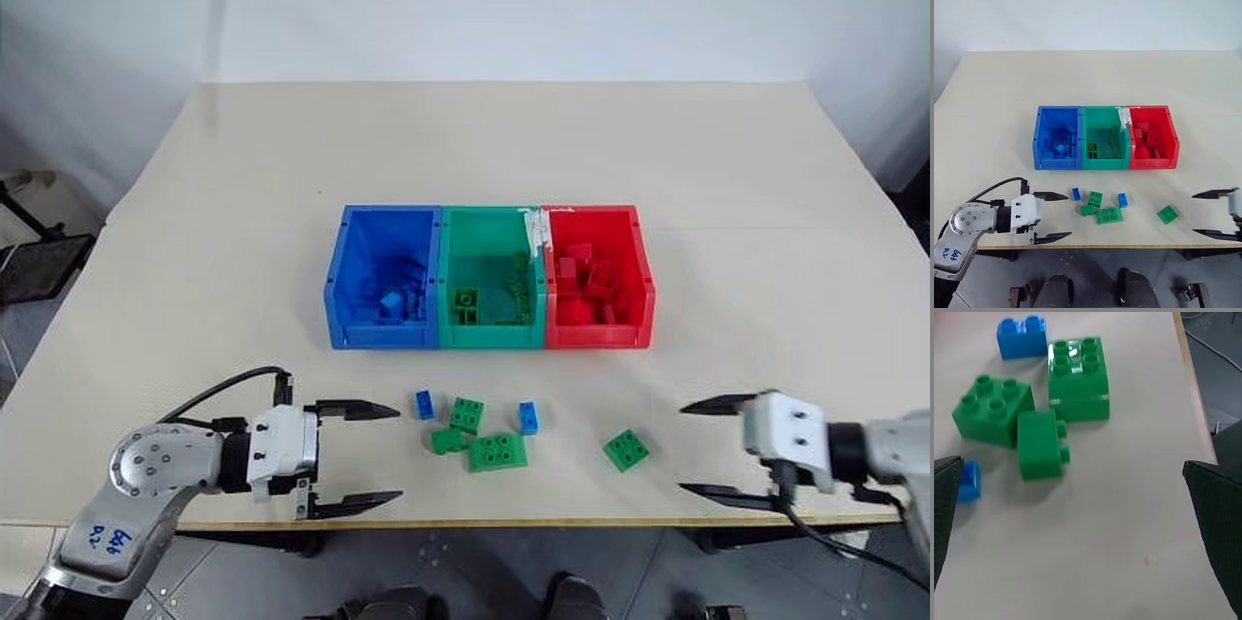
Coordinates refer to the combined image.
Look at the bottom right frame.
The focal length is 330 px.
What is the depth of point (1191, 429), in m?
0.167
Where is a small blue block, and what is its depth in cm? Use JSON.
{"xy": [968, 481], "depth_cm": 15.1}
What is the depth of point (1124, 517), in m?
0.141
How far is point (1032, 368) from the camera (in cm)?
21.9
